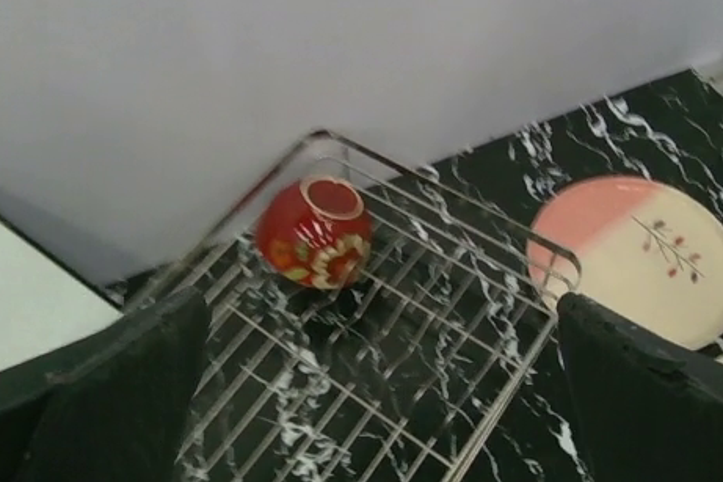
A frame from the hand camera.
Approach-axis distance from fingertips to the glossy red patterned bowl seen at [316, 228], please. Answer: 0.273 metres
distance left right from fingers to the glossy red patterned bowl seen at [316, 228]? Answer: left: 0.066 metres
